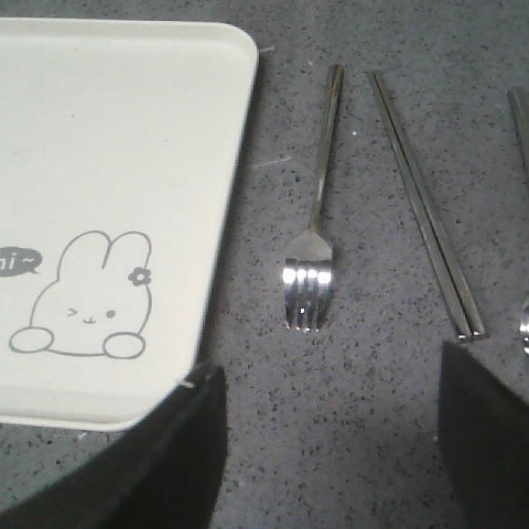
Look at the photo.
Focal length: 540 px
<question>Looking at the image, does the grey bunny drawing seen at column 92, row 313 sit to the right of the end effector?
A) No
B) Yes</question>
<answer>A</answer>
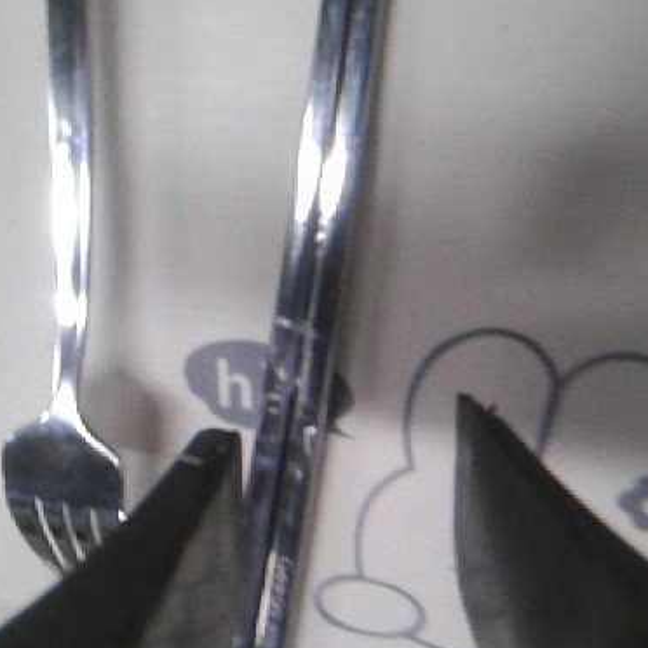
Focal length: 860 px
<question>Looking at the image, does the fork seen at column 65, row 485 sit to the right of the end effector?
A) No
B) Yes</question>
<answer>A</answer>
